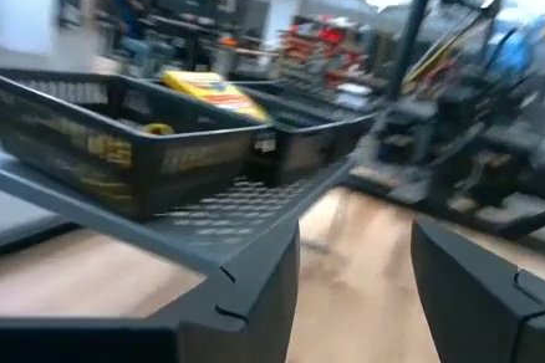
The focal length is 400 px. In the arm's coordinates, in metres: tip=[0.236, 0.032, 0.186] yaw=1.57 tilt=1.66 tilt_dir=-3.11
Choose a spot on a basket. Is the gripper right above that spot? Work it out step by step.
Basket: at (71, 116)
Spot straight below the gripper: below the image
Offset right in the image: about -0.143 m
Offset up in the image: about 0.110 m
Image right, in the arm's axes = (cos(yaw), sin(yaw)) = (cos(1.57), sin(1.57)) = (0.001, 1.000)
Image up, in the arm's axes = (-sin(yaw), cos(yaw)) = (-1.000, 0.001)
Move = offset right * image right + offset up * image up = -0.143 * (0.001, 1.000) + 0.110 * (-1.000, 0.001) = (-0.110, -0.143) m
Goal = tip + move = (0.236, 0.032) + (-0.110, -0.143) = (0.126, -0.111) m
Length of the move = sqrt((-0.110)^2 + (-0.143)^2) = 0.180 m
Lined up (within 0.02 m)? 0.180 >= 0.02, so no
